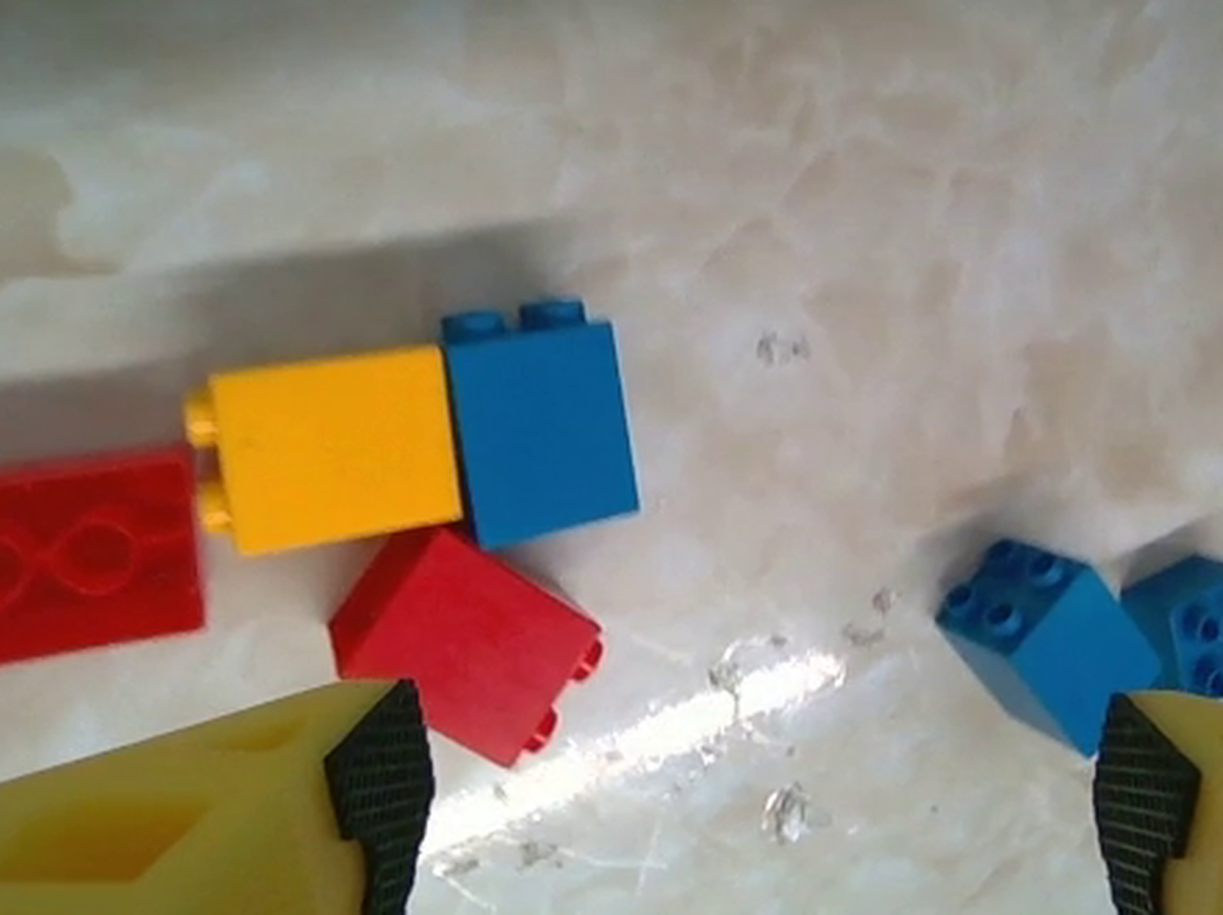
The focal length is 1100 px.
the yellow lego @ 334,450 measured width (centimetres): 3.9
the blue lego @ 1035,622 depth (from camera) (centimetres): 25.7
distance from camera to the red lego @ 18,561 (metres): 0.179
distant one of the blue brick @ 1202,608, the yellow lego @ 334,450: blue brick
